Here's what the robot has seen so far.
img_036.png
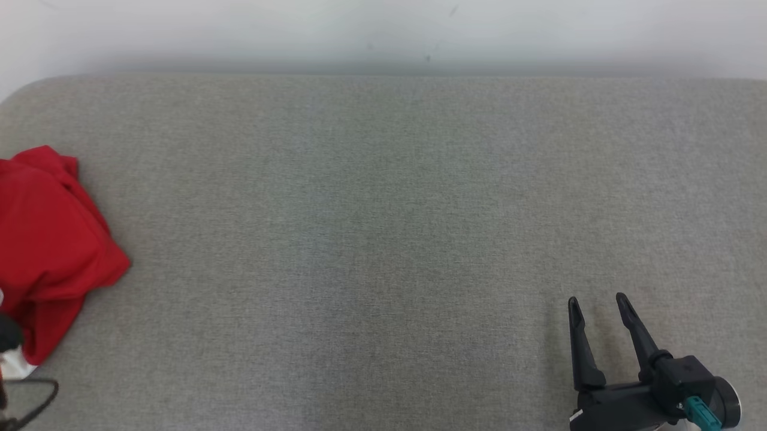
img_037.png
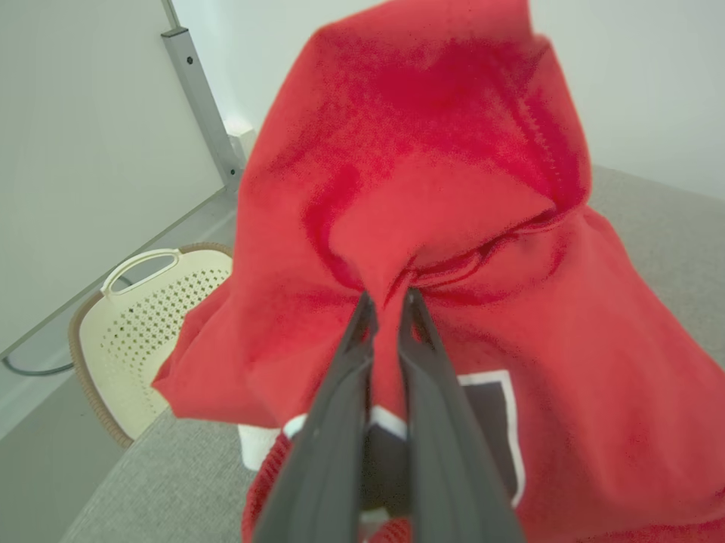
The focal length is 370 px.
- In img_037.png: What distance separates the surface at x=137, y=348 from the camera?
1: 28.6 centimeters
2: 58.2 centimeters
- 2
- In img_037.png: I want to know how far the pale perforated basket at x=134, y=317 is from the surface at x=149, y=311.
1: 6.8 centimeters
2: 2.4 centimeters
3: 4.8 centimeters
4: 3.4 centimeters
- 2
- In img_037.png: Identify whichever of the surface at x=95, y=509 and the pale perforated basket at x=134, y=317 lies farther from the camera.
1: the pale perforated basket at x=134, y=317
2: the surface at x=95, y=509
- 1
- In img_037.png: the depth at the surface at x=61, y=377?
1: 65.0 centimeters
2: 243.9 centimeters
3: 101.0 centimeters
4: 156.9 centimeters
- 1
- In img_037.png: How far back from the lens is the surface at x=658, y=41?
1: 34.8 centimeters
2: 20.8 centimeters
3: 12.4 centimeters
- 1
